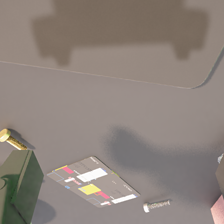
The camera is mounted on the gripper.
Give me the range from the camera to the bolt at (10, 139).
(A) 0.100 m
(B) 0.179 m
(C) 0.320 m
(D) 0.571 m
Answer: (B) 0.179 m
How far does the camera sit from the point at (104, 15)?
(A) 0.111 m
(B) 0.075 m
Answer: (A) 0.111 m
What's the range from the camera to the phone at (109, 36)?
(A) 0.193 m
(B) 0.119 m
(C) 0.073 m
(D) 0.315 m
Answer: (B) 0.119 m
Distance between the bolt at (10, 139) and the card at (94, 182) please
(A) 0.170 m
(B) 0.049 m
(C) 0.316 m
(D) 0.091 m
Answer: (D) 0.091 m
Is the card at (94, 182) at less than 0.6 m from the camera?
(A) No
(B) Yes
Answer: (B) Yes
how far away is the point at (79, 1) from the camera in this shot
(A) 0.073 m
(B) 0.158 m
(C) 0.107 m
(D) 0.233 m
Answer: (C) 0.107 m
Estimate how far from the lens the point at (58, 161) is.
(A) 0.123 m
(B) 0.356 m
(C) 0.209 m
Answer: (C) 0.209 m
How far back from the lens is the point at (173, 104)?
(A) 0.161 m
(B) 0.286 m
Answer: (A) 0.161 m
